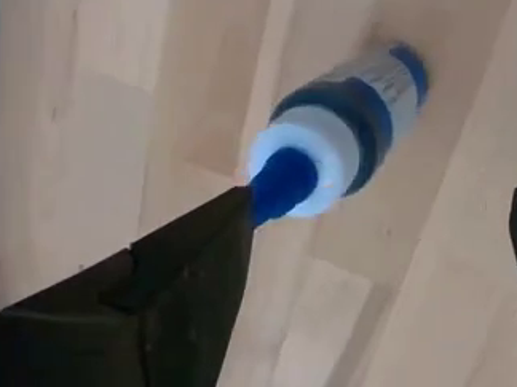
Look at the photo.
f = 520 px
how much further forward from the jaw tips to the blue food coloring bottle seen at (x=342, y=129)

Around 3.2 cm to go.

